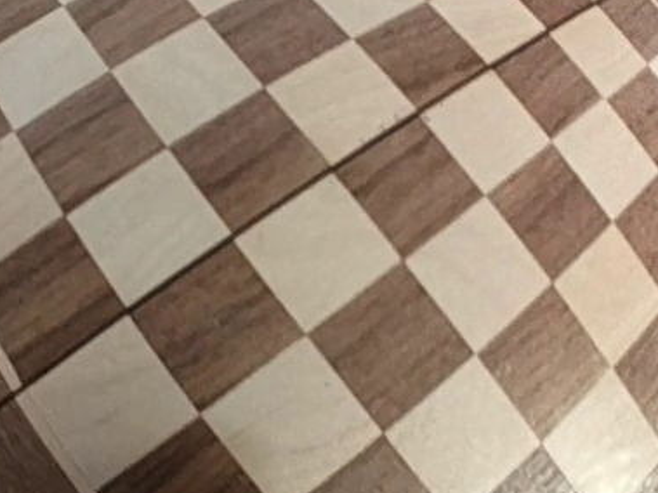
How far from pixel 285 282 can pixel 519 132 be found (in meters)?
0.081

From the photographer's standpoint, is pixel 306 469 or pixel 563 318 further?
pixel 563 318

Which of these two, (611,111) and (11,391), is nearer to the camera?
(11,391)

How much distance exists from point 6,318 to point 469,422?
4.53 inches

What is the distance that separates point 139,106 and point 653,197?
0.506 ft

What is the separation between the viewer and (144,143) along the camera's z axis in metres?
0.142

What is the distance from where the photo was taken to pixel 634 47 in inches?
7.17

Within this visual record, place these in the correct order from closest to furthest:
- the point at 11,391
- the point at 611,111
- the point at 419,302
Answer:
the point at 11,391 → the point at 419,302 → the point at 611,111

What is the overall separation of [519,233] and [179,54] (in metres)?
0.104

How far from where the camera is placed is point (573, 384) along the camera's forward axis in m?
0.144

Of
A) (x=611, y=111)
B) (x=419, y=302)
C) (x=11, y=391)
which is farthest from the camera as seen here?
(x=611, y=111)

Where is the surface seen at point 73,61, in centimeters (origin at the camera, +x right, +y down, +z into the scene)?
(-7.0, -5.2, 14.6)

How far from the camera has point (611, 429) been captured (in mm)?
142

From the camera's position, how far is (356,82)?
15.7 cm

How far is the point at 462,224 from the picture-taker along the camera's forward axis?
150mm

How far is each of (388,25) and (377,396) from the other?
10.5 cm

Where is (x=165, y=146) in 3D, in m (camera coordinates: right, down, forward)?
(-0.041, -0.025, 0.142)

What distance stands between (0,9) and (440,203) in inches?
5.52

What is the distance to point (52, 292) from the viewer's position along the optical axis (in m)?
0.128

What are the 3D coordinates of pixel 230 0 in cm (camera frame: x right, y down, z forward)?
(-2.8, -7.2, 15.9)

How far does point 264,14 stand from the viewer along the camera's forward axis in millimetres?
159

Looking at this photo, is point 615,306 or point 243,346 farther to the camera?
point 615,306

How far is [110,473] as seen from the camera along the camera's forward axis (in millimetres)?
119
